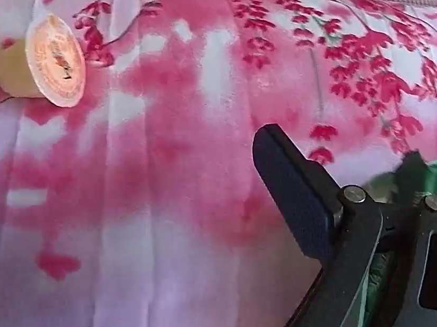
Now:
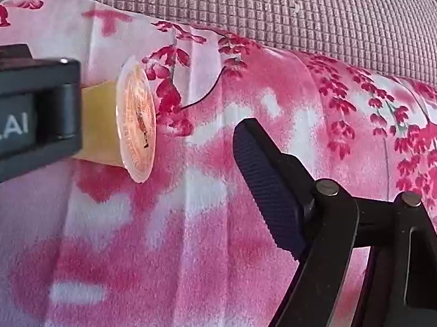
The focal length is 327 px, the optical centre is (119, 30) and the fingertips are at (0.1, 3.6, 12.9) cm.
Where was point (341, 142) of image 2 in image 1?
[258, 54]
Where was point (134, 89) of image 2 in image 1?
[49, 35]
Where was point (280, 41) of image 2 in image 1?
out of view
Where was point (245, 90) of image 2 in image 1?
[159, 23]
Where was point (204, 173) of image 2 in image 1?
[125, 93]
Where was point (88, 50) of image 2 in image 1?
[31, 17]
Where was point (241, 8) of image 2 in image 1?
out of view
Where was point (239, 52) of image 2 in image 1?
out of view
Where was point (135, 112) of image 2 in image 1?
[50, 52]
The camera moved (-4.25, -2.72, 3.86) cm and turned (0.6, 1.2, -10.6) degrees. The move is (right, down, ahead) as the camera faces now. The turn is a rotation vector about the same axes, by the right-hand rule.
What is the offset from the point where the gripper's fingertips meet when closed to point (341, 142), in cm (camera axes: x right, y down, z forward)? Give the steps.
Same point in image 1: (258, 54)
Lens distortion: too large to triangulate
Depth by eye ≈ 12.9 cm
Right of the camera ≈ 11.1 cm
Down from the camera ≈ 5.6 cm
From the fingertips = (right, down, depth) - fingertips = (11.1, 5.6, 12.9) - (0.1, 3.6, 12.9) = (11.0, 2.0, 0.0) cm
If I closed now, would that point be between the fingertips? no
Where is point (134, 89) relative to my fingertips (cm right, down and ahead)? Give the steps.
Same point in image 1: (49, 35)
Lens distortion: small
With the camera's turn undone = (49, 35) rotated by (-0.6, -1.2, 10.6) degrees = (42, 25)
Parallax in x = 42 - 134 = -92 px
Pixels from centre = 42 - 119 = -77 px
Depth = (focal length × move right - pixels from centre × move ahead) / parallax = (327 × (-4.25) - (-77) × 3.86) / (-92) = (-1389.75 - (-297.22)) / (-92) = -1092.53 / (-92) = 11.9 cm
Right of the camera = (x - centre x) × depth / focal length = (134 - 119) × 11.9 / 327 = 0.5 cm
Down from the camera = (y - centre y) × depth / focal length = (89 - 30) × 11.9 / 327 = 2.1 cm
From the fingertips = (right, down, depth) - fingertips = (0.5, 2.1, 11.9) - (0.1, 3.6, 12.9) = (0.4, -1.5, -1.0) cm
If I closed now, would that point be between the fingertips? maybe
